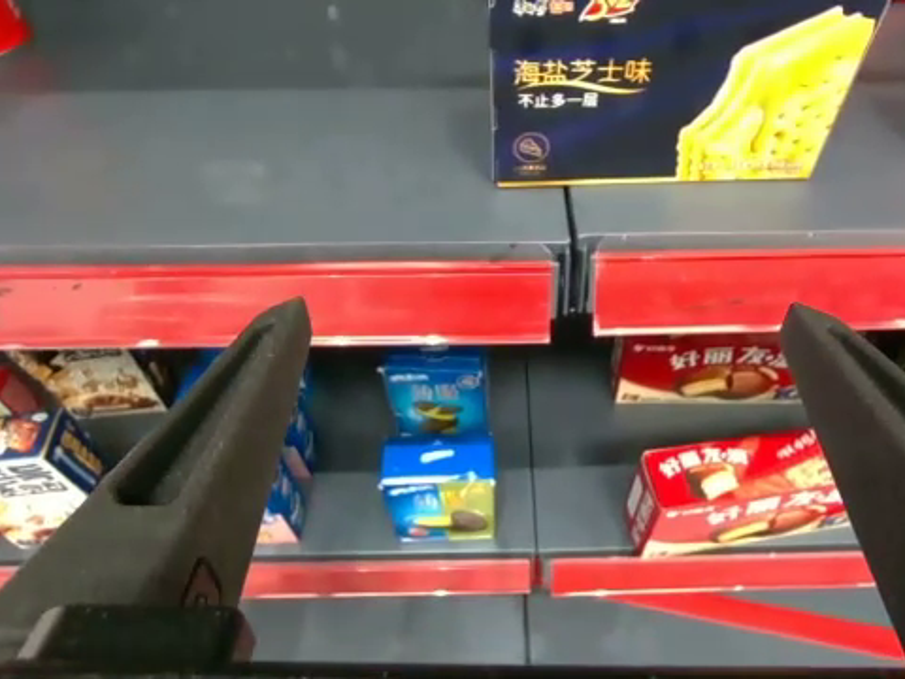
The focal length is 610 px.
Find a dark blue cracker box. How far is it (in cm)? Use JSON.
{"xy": [440, 472], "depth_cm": 51.9}
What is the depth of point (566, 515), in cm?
62.2
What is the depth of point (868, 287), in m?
0.279
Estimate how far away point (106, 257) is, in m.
0.280
